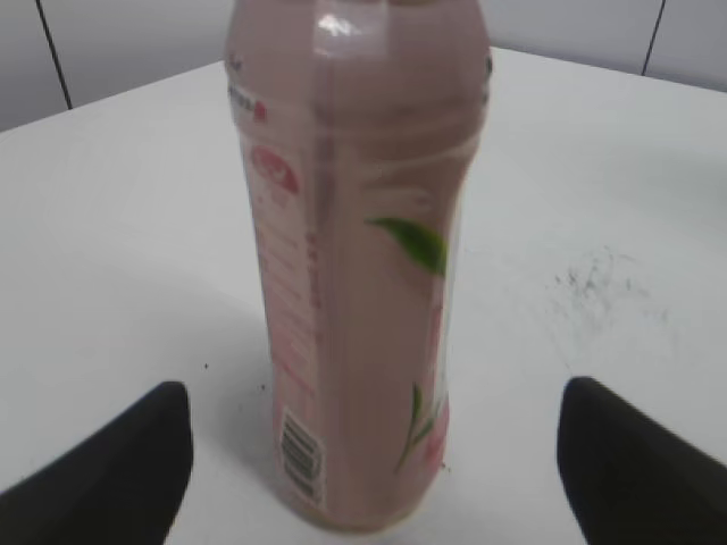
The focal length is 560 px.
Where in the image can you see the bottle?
(358, 260)

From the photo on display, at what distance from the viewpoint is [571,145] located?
39.6cm

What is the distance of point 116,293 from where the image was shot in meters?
0.26

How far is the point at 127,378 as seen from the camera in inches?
8.61

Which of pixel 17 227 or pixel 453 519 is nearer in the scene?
pixel 453 519

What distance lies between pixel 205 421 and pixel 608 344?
6.48 inches

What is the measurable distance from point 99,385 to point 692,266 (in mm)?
285

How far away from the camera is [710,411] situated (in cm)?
21.2

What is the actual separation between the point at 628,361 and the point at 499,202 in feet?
0.39

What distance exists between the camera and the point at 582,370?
0.22 m

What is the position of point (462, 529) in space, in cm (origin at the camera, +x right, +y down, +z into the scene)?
(2.8, 8.1, 16.6)

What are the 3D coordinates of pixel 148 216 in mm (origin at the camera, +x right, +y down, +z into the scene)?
(-121, -23, 310)

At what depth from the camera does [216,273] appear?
275 mm

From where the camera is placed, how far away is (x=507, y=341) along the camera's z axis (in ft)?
0.75

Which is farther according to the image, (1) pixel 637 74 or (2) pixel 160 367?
(1) pixel 637 74

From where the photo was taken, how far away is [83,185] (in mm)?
331

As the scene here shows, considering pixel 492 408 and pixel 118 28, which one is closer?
pixel 492 408

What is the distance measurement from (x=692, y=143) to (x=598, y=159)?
102 mm
